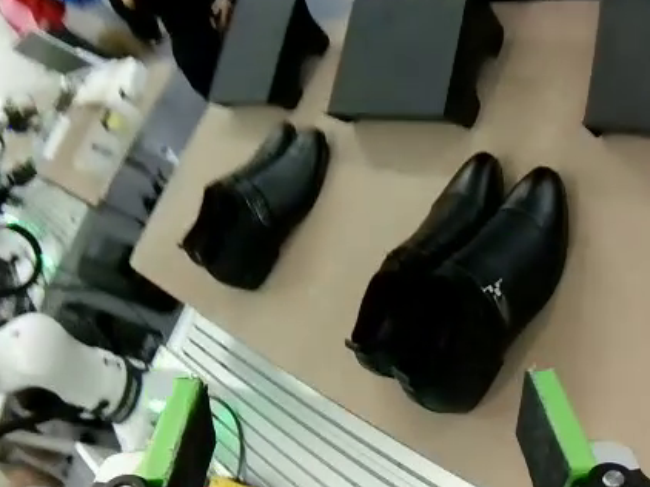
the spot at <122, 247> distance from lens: 211.6 centimeters
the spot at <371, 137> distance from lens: 79.3 centimeters
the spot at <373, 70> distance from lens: 72.9 centimeters
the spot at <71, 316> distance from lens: 245.0 centimeters
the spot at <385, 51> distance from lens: 71.6 centimeters
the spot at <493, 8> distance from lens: 73.3 centimeters
